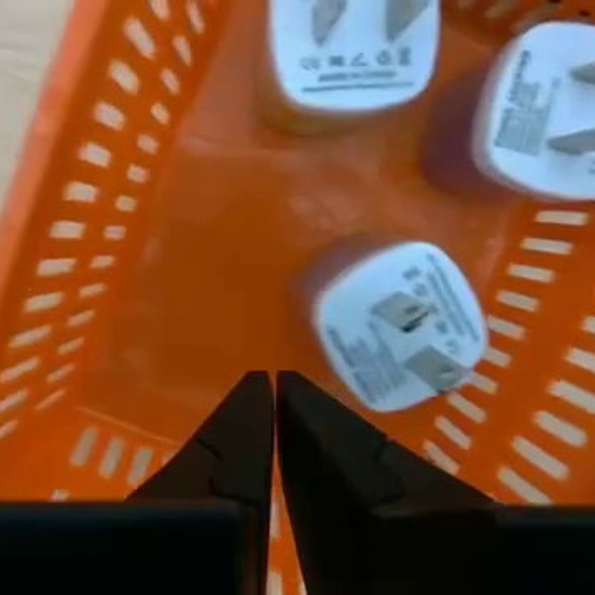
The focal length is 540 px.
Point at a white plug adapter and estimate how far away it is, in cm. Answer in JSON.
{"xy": [394, 308], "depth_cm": 10.4}
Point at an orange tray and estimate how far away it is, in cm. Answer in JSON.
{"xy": [177, 205], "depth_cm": 13.4}
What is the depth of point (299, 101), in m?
0.097
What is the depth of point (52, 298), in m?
0.103
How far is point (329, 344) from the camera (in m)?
0.105
